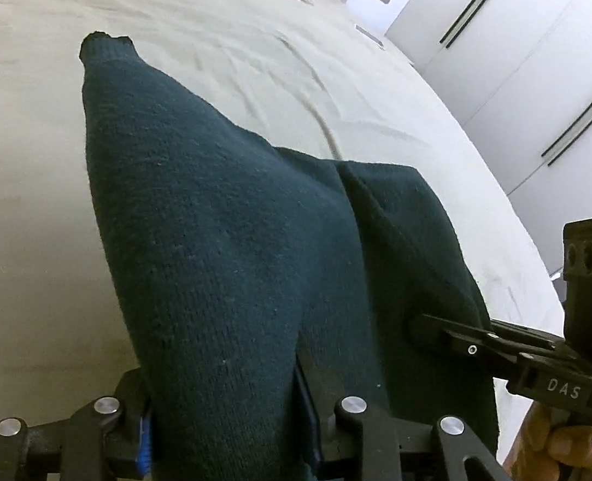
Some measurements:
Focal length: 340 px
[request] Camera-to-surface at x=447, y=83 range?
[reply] 192.4 cm.
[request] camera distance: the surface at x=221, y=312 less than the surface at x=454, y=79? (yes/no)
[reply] Yes.
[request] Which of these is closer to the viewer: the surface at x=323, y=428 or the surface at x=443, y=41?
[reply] The surface at x=323, y=428.
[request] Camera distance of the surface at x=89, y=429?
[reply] 5.3 cm.
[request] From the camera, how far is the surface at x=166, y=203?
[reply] 8.0 cm.
